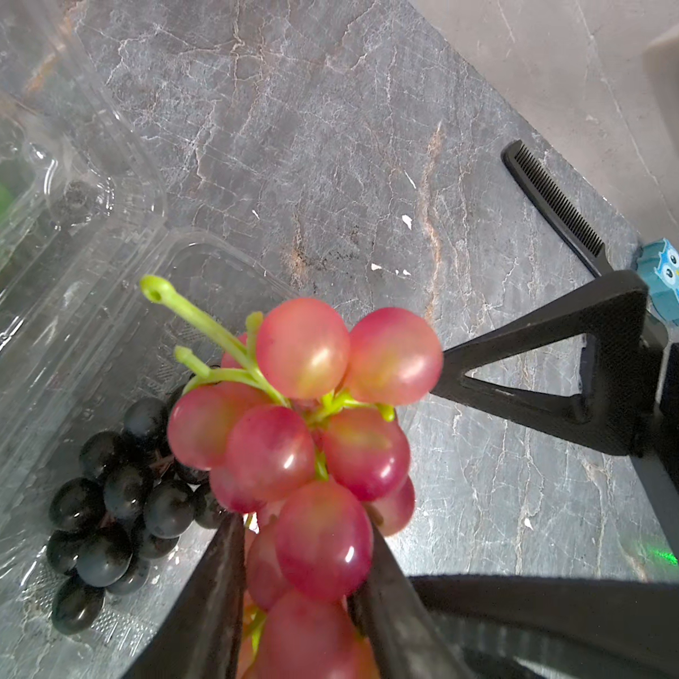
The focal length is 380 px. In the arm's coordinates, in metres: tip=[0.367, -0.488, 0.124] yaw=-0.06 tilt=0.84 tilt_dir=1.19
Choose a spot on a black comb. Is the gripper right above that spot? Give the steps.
Black comb: at (554, 205)
Going straight down, the gripper lands at: (296, 540)
Gap right in the picture ≈ 0.273 m
Gap up in the picture ≈ 0.214 m
Picture right, in the arm's axes = (cos(yaw), sin(yaw)) = (cos(-0.06), sin(-0.06)) = (0.998, -0.060)
Picture up, in the arm's axes = (-sin(yaw), cos(yaw)) = (0.060, 0.998)
Move = gap right × picture right + gap up × picture up = 0.273 × (0.998, -0.060) + 0.214 × (0.060, 0.998) = (0.285, 0.197) m
Goal = tip + move = (0.367, -0.488) + (0.285, 0.197) = (0.652, -0.291) m
Length of the move = √(0.285² + 0.197²) = 0.346 m
Lined up (within 0.02 m)? 0.346 ≥ 0.02, so no
